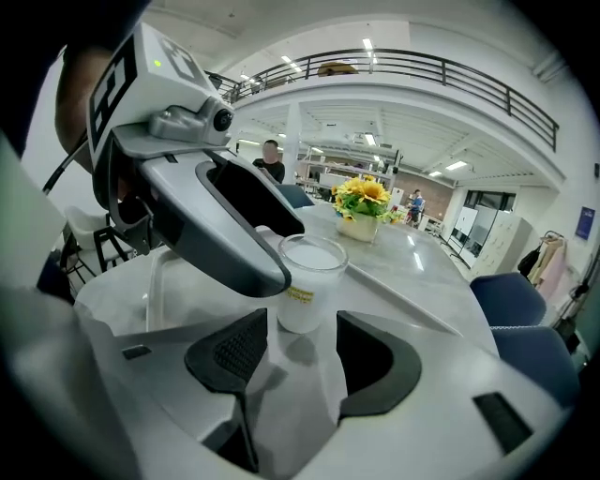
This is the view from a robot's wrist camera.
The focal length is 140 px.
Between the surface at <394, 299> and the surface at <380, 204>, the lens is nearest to the surface at <394, 299>.
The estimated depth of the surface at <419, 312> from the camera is 13.7cm.
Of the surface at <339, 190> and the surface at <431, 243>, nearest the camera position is the surface at <339, 190>.
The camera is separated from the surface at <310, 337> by 12.7cm.
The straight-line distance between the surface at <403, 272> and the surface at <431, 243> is 44.4cm.
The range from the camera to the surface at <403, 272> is 27.7cm.
